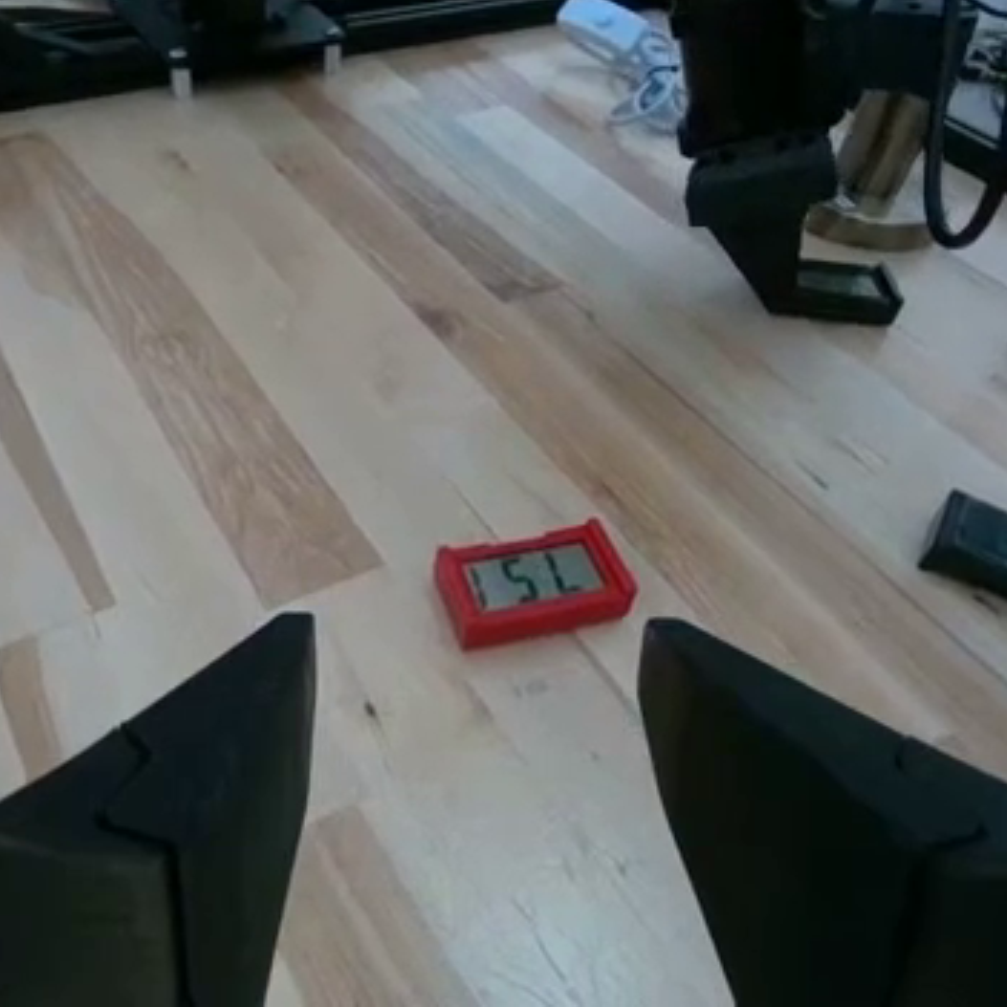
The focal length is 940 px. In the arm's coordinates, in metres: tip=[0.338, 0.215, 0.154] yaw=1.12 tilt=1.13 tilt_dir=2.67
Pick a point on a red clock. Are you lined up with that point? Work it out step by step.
Red clock: pixel (535, 580)
Going straight down, the gripper lands: below the image
Gap right in the image ≈ 0.042 m
Gap up in the image ≈ 0.137 m
Image right, in the arm's axes = (cos(yaw), sin(yaw)) = (cos(1.12), sin(1.12)) = (0.436, 0.900)
Image up, in the arm's axes = (-sin(yaw), cos(yaw)) = (-0.900, 0.436)
Move = gap right × image right + gap up × image up = 0.042 × (0.436, 0.900) + 0.137 × (-0.900, 0.436) = (-0.105, 0.098) m
New position = tip + move = (0.338, 0.215) + (-0.105, 0.098) = (0.233, 0.313) m
Length of the move = √((-0.105)² + 0.098²) = 0.144 m
Lined up (within 0.02 m)? 0.144 ≥ 0.02, so no
